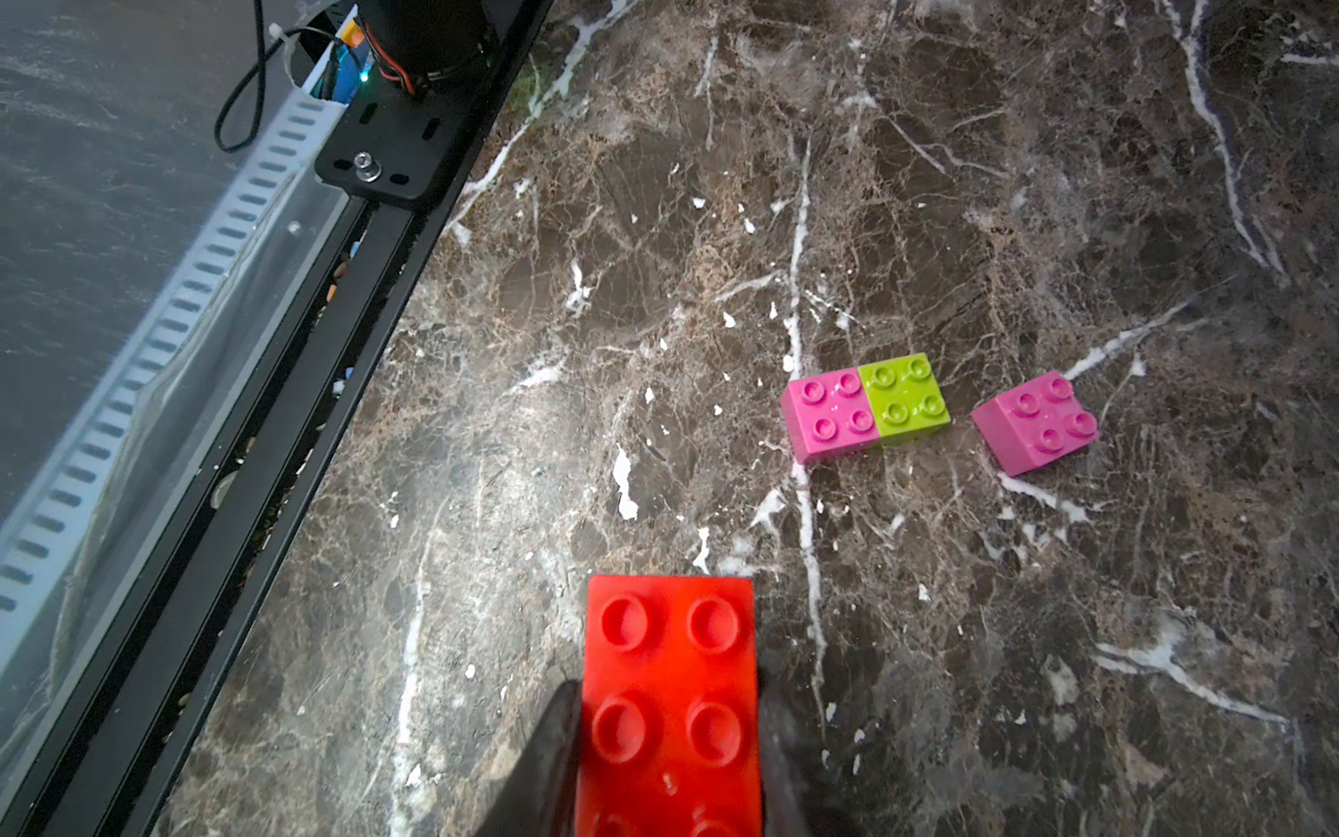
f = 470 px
The red toy brick @ column 667, row 777 lies at a distance from the pink brick @ column 1034, row 423 of about 8.1 inches.
The real-world width of the green block is close to 1.2 inches.
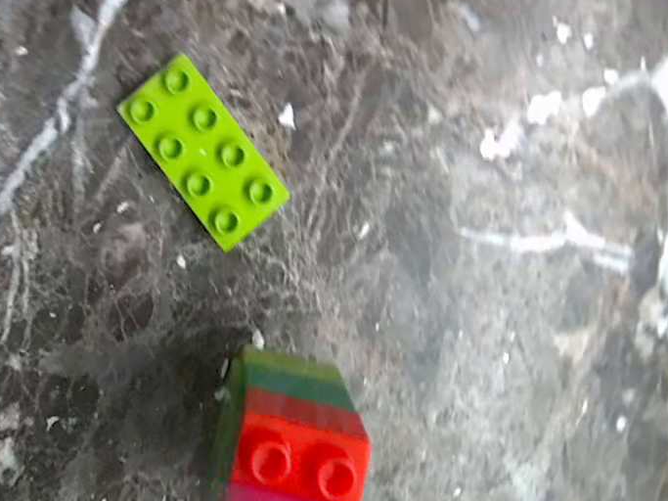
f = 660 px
The real-world width of the lime green brick @ column 210, row 160 is close to 1.2 inches.
